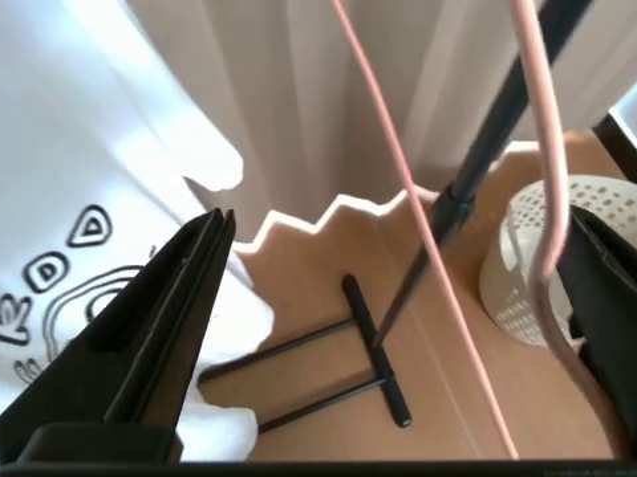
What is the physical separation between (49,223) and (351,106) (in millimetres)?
640

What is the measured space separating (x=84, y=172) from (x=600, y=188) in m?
1.062

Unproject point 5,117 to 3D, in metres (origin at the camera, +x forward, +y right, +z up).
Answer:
(0.234, -0.158, 0.062)

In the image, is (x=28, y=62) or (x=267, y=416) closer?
(x=28, y=62)

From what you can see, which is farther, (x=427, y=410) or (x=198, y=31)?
(x=427, y=410)

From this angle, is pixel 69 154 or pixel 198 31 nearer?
pixel 69 154

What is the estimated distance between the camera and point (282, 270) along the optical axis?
1195 millimetres

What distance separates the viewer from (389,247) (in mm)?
1217

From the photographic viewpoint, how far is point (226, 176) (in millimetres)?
471

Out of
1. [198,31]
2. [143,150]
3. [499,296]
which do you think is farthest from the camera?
[499,296]

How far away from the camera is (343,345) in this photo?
1.104 m

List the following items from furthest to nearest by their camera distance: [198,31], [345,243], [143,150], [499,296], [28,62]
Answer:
[345,243]
[499,296]
[198,31]
[143,150]
[28,62]

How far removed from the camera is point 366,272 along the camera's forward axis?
1.188m

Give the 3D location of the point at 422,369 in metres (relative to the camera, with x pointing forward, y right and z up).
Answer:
(1.077, 0.263, -0.329)

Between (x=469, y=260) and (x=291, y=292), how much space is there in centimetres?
50.2

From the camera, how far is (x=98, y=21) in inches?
10.58

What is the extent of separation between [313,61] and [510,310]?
0.699 metres

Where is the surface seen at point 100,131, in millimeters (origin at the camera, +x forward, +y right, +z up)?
(301, -144, 71)

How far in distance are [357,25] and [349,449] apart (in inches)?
35.05

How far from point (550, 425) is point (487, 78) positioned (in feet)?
2.727

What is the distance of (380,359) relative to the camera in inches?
41.55

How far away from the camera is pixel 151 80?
32.9cm

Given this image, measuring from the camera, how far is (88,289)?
331 mm
